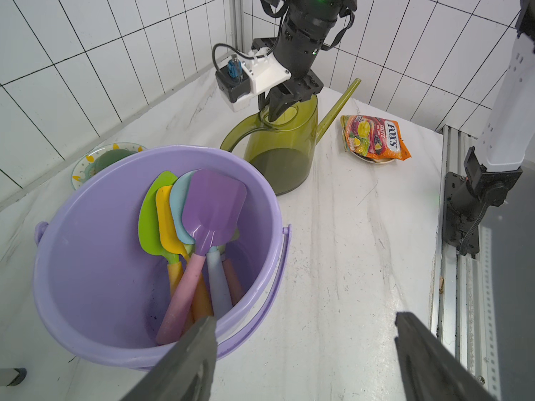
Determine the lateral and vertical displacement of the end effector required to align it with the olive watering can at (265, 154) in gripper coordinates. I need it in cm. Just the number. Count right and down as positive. -5.1, 4.2
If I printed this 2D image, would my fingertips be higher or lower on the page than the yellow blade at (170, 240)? Lower.
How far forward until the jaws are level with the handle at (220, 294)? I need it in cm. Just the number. 14.5
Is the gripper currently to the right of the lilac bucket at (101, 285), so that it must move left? Yes.
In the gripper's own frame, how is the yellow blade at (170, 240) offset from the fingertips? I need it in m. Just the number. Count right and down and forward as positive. -0.156, 0.099, 0.172
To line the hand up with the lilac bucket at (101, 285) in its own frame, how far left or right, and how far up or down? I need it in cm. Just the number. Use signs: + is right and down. -19.5, 10.1
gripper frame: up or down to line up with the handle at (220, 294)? down
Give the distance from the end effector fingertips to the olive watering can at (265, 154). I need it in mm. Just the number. 312
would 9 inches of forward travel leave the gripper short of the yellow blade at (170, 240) No.
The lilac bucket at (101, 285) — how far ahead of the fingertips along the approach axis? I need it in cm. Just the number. 11.0
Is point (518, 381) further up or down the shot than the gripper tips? Down.
